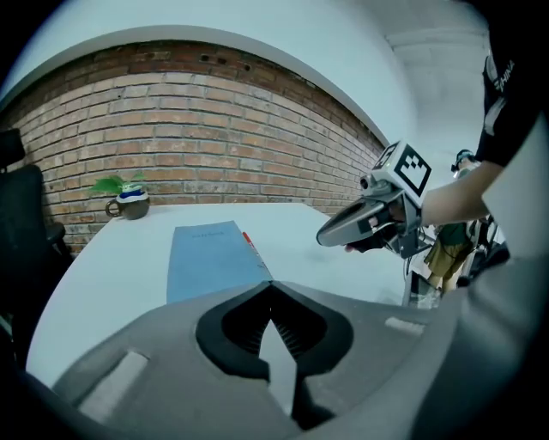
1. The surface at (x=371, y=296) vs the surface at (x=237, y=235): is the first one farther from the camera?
No.
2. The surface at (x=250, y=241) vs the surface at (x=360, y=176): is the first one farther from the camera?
No.
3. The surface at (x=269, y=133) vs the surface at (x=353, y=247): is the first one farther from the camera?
Yes.
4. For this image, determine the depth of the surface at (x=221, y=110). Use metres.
0.444
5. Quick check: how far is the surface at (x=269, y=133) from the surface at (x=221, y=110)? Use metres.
0.250
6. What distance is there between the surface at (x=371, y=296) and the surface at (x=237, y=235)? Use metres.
0.302
